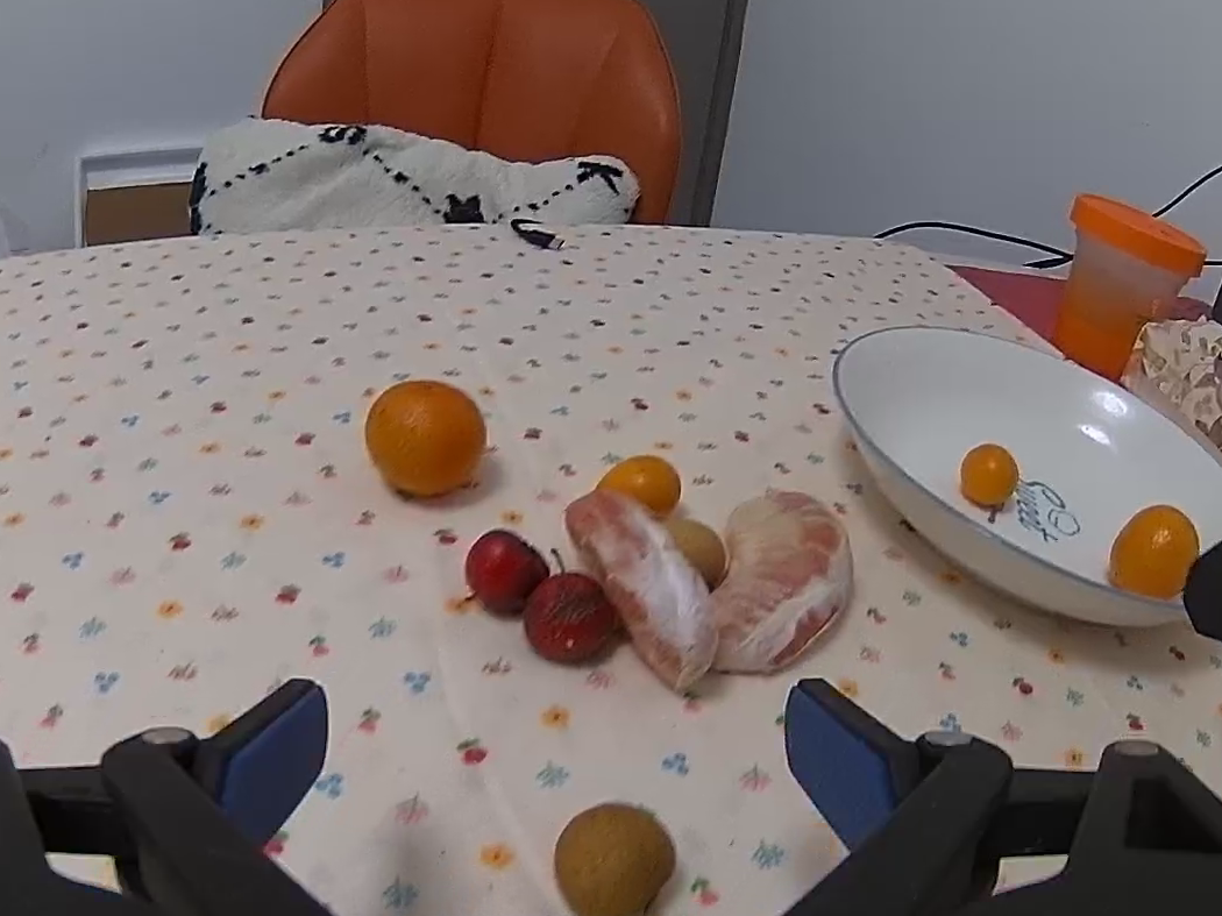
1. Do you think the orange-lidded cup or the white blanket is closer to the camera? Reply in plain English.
It looks like the orange-lidded cup is nearer.
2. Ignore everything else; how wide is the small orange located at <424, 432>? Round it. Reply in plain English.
I'd put it at 4 cm.
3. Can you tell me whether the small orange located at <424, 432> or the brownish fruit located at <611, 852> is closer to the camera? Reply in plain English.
That would be the brownish fruit.
